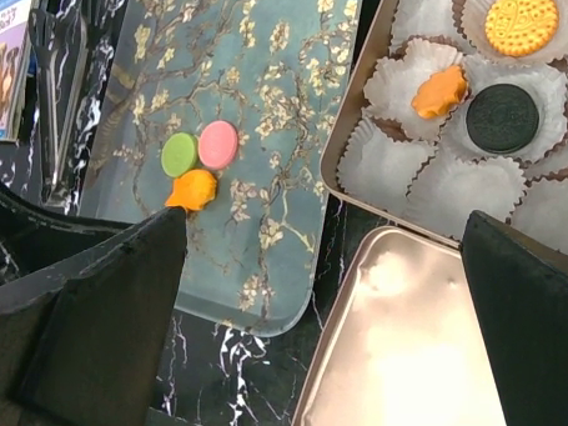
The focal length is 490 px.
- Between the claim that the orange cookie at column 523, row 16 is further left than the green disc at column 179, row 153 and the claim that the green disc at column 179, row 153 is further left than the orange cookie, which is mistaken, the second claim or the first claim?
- The first claim.
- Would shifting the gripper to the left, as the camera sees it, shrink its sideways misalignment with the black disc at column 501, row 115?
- No.
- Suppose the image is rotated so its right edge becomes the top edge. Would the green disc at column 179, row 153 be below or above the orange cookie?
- Below.
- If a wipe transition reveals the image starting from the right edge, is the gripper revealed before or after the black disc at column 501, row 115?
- After.
